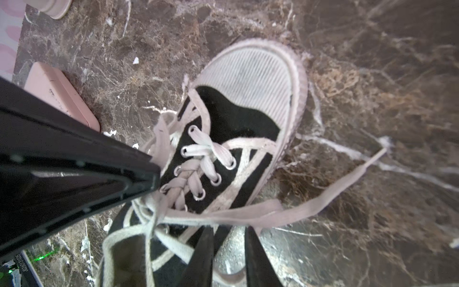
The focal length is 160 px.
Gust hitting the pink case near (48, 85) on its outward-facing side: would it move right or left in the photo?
Right
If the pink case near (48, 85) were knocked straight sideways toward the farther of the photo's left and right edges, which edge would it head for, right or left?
Right
